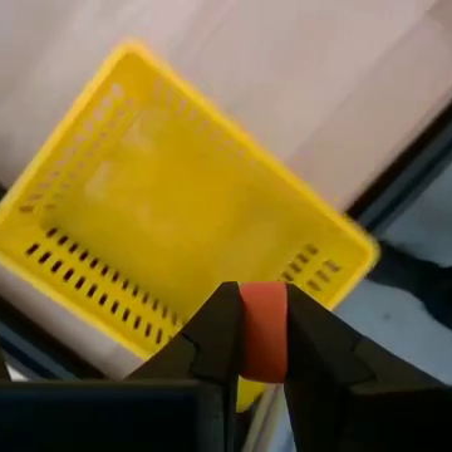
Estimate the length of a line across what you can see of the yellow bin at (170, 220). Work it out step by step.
Real size ≈ 11.5 cm
Edges: (109, 334), (255, 141)
Size in pixels = √((255 − 109)² + (334 − 141)²) = 242 px
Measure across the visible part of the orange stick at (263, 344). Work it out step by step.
Real size ≈ 2.2 cm
Edges: (263, 283), (263, 381)
Size in pixels = 381 − 283 = 98 px
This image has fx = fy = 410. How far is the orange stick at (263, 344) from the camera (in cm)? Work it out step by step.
Depth = focal length × real size / size in pixels = 410 × 2.2 / 98 = 9.2 cm
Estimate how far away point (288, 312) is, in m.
0.087
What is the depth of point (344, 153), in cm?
24.7
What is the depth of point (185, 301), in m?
0.254
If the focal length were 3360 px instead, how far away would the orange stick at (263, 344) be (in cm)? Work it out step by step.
Depth = focal length × real size / size in pixels = 3360 × 2.2 / 98 = 75.4 cm
